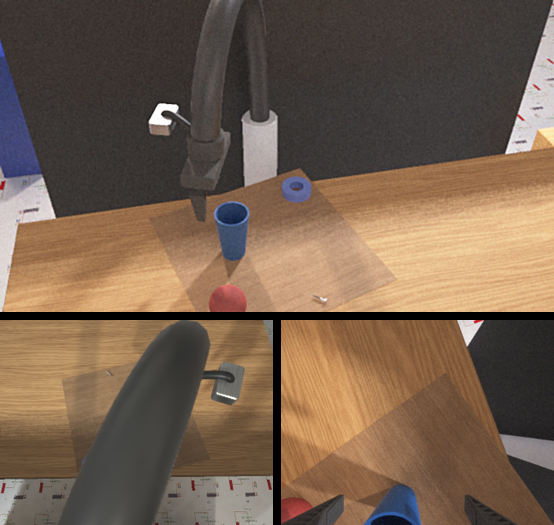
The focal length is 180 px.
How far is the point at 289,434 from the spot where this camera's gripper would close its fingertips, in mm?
229

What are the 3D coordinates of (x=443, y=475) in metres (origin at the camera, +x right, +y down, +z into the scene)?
(0.040, 0.081, 0.275)

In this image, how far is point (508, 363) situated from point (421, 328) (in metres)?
0.61

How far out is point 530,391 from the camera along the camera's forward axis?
67.6 centimetres

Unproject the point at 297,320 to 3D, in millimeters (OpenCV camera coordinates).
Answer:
(-188, -160, 278)

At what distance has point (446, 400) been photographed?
0.28 m

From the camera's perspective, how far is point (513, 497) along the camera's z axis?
0.901 feet

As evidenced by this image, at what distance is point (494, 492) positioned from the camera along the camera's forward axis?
0.28m

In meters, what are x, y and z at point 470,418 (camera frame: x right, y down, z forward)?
(0.081, -0.006, 0.276)

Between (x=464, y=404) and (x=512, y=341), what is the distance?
56.9cm

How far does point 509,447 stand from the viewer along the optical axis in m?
0.74

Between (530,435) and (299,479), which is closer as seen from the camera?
(299,479)

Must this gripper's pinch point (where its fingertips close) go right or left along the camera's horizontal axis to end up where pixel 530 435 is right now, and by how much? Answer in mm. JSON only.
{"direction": "right", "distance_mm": 507}

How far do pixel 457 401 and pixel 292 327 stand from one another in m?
0.28

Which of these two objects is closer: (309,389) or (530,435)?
(309,389)

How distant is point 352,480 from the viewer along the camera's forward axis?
0.905 ft

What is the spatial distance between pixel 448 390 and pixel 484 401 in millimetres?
58

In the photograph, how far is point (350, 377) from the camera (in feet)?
0.91

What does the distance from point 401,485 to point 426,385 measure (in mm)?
158

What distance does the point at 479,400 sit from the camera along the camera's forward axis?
0.28m

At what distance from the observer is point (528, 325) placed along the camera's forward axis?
576 millimetres

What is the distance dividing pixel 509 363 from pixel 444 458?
65.3 centimetres

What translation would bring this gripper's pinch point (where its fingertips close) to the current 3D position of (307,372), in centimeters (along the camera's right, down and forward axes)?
(-16.0, -14.8, 12.1)
